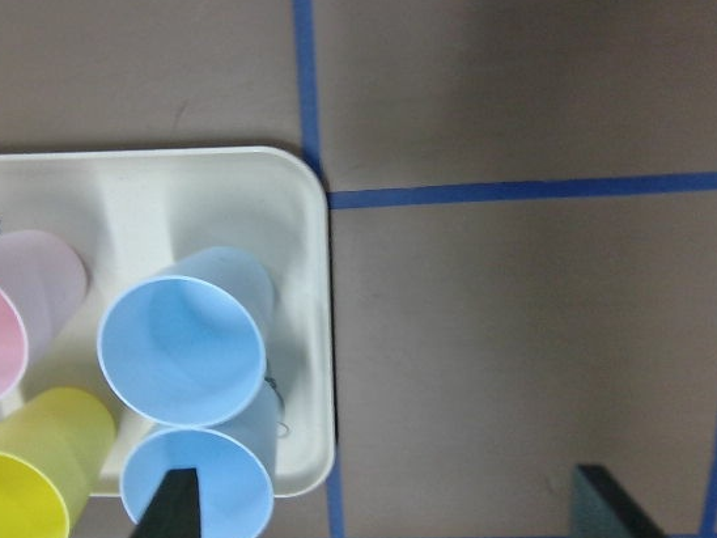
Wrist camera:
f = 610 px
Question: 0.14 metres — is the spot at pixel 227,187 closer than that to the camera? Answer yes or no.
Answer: No

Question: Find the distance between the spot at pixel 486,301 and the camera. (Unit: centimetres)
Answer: 34.8 centimetres

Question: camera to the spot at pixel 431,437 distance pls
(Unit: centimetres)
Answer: 38.1 centimetres

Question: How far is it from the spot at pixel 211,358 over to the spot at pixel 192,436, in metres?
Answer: 0.043 metres

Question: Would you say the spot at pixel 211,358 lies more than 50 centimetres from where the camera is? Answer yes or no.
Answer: No

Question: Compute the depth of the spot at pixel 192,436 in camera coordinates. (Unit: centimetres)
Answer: 31.9 centimetres

